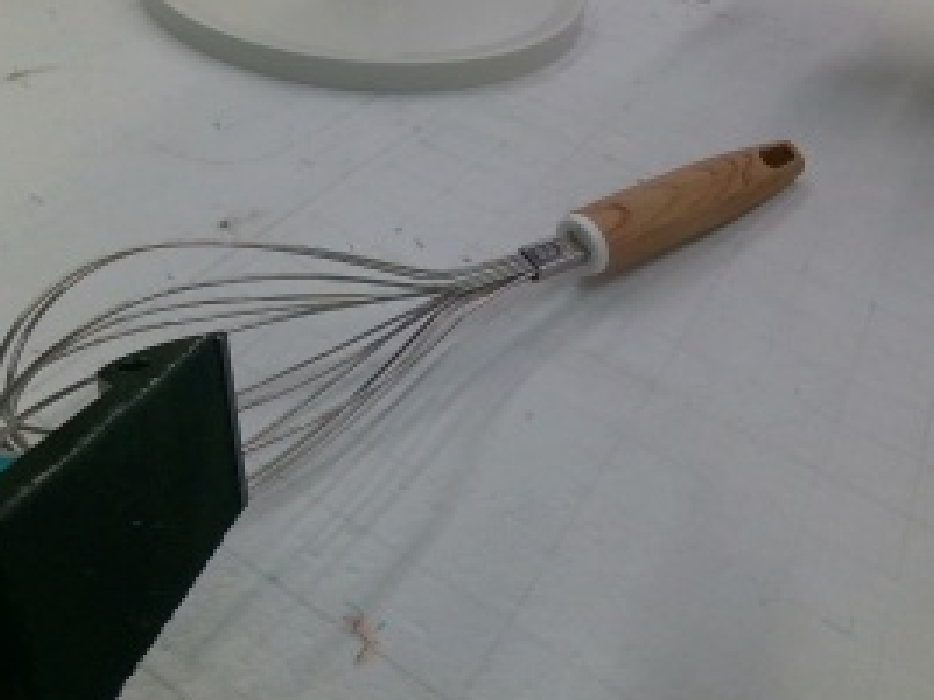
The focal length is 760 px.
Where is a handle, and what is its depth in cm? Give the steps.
Position in the image: (659, 211)
Endpoints: (672, 174), (698, 232)
Span in pixels = sqrt((698 - 672)^2 + (232 - 174)^2) = 64 px
True span ≈ 2.1 cm
Distance = focal length * true span / span in pixels = 760 * 2.1 / 64 = 24.9 cm
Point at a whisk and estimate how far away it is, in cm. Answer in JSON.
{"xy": [397, 306], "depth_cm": 21.8}
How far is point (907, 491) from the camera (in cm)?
19.7
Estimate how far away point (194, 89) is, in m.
0.285
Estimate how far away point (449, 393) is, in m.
0.198
